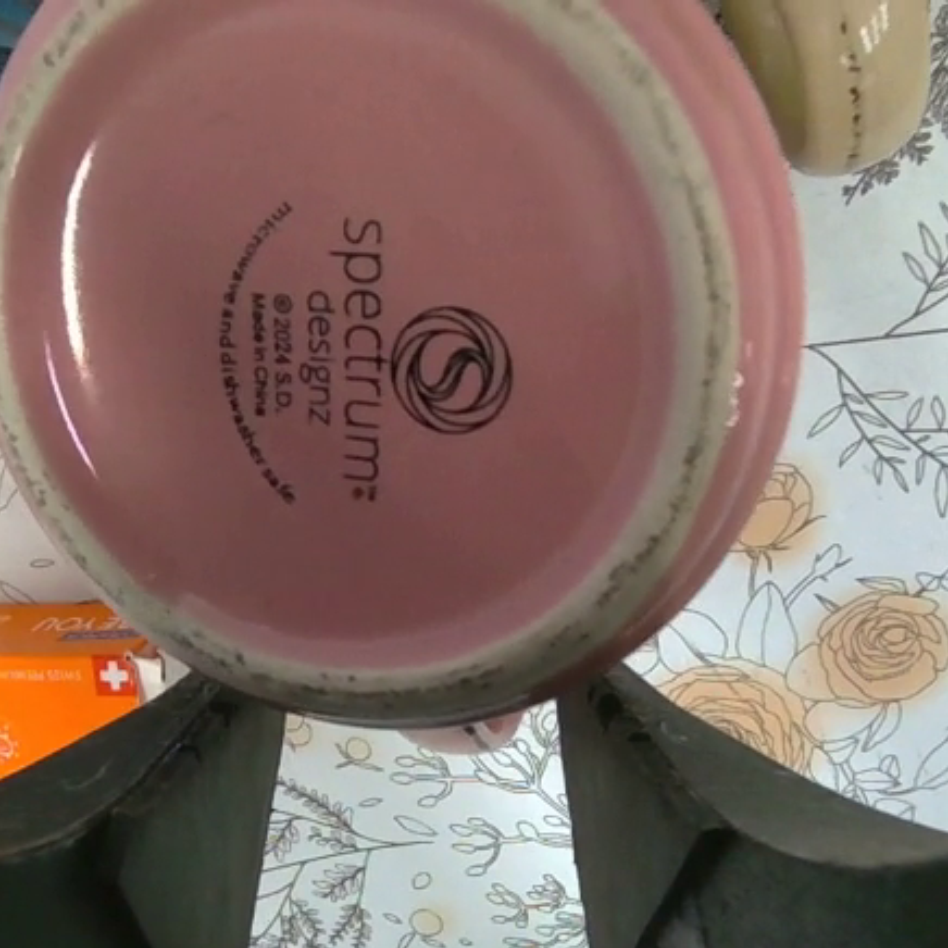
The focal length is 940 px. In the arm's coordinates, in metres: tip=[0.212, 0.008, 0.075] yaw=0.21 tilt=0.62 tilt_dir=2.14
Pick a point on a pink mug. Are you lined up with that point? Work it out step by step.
Pink mug: at (383, 288)
Spot straight below the gripper: (492, 529)
Gap right in the picture ≈ 0.009 m, ignoring height (the point only appears left of the landing spot because of the viewpoint)
Gap up in the picture ≈ 0.057 m
Picture right, in the arm's axes = (cos(yaw), sin(yaw)) = (cos(0.21), sin(0.21)) = (0.978, 0.208)
Picture up, in the arm's axes = (-sin(yaw), cos(yaw)) = (-0.208, 0.978)
Move = gap right × picture right + gap up × picture up = 0.009 × (0.978, 0.208) + 0.057 × (-0.208, 0.978) = (-0.003, 0.058) m
New position = tip + move = (0.212, 0.008) + (-0.003, 0.058) = (0.209, 0.066) m
Distance to move = √((-0.003)² + 0.058²) = 0.058 m
Lined up (within 0.02 m)? 0.058 ≥ 0.02, so no
